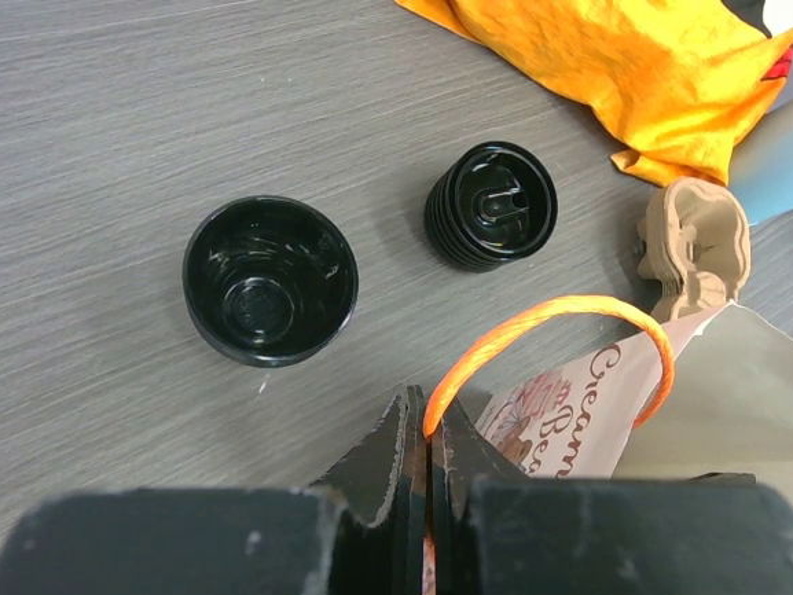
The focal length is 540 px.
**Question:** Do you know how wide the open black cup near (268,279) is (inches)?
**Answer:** 3.5

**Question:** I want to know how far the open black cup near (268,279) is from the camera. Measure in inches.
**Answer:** 14.1

